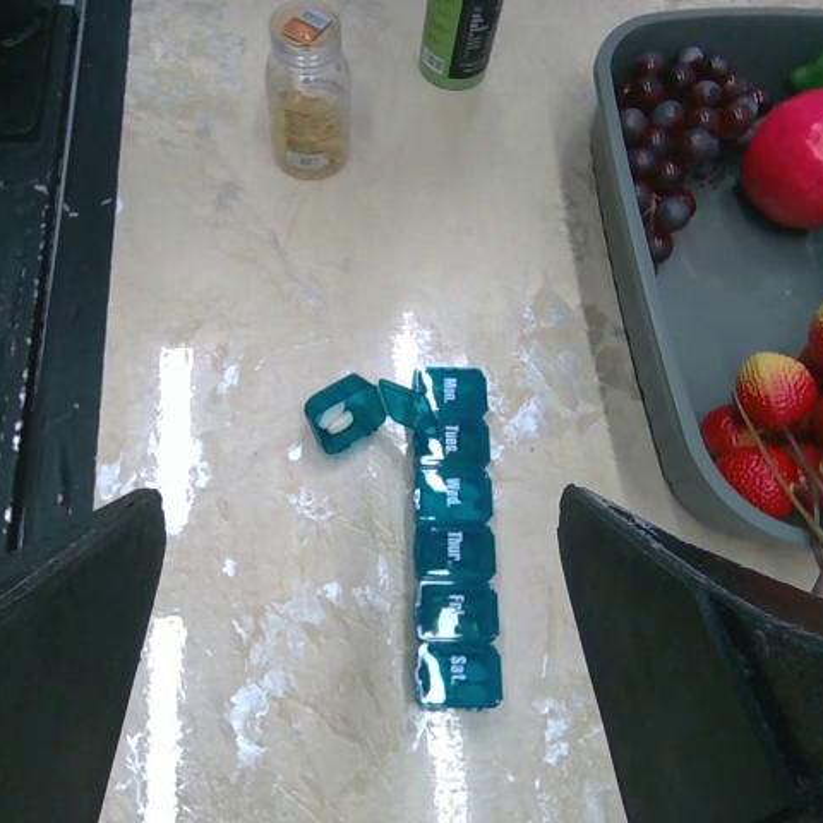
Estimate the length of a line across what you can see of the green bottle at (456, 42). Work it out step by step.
True span: about 4.6 cm
Opposite edges: (422, 37), (490, 47)
Span in pixels = sqrt((490 - 422)^2 + (47 - 37)^2) = 69 px
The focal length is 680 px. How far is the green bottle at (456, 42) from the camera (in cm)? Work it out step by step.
Distance = focal length * true span / span in pixels = 680 * 4.6 / 69 = 45.3 cm
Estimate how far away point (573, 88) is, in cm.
48.4
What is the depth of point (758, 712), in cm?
7.4
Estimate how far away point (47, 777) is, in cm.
9.5
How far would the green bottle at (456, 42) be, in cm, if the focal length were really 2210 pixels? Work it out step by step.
Distance = focal length * true span / span in pixels = 2210 * 4.6 / 69 = 147.3 cm
